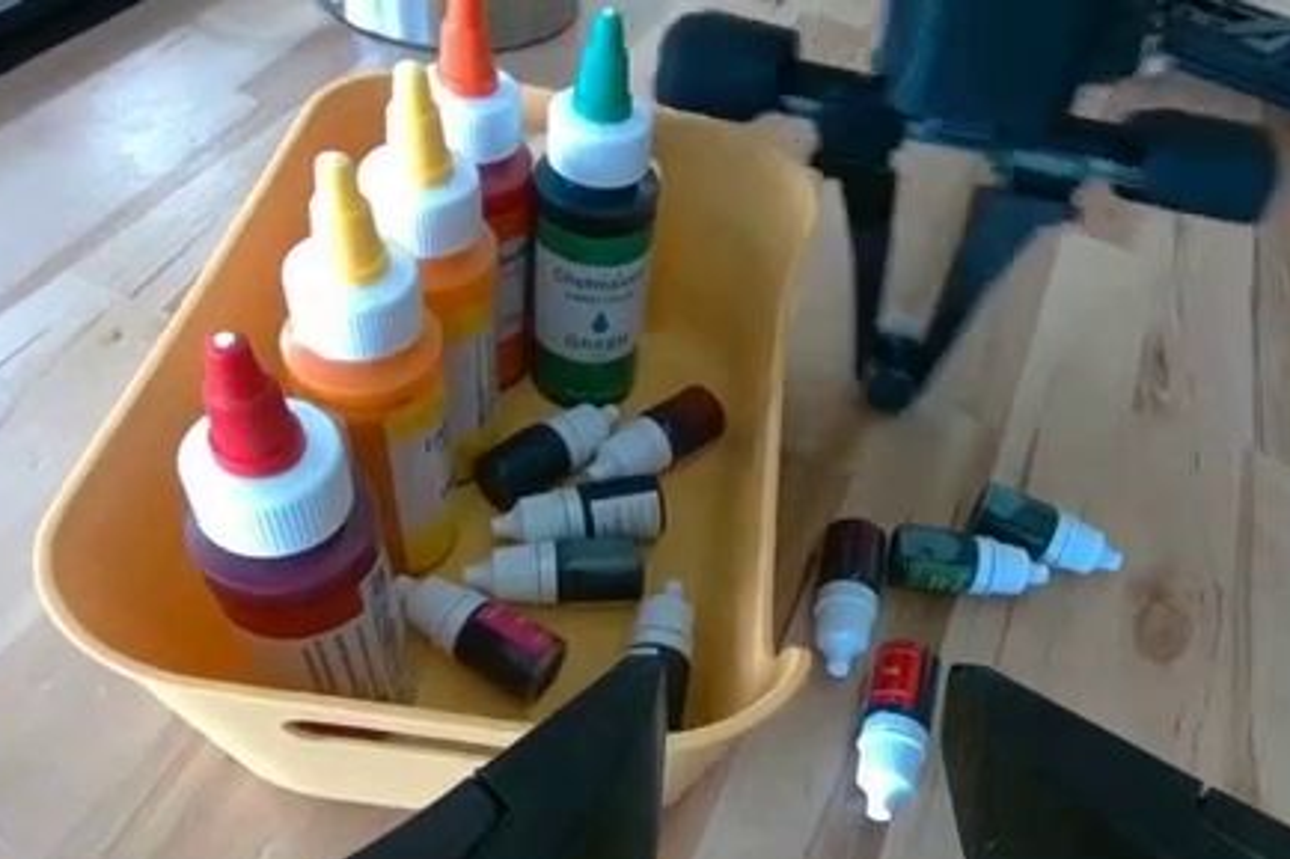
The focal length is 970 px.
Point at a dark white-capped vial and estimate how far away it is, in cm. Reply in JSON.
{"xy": [581, 569], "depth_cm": 26.4}
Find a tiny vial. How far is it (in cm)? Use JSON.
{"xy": [679, 426], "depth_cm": 29.9}
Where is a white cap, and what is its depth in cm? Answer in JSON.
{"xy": [263, 515], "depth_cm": 16.5}
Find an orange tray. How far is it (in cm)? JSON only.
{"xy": [343, 747], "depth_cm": 18.3}
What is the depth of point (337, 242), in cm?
19.2
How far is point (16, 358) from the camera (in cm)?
29.6
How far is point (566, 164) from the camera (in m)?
0.256
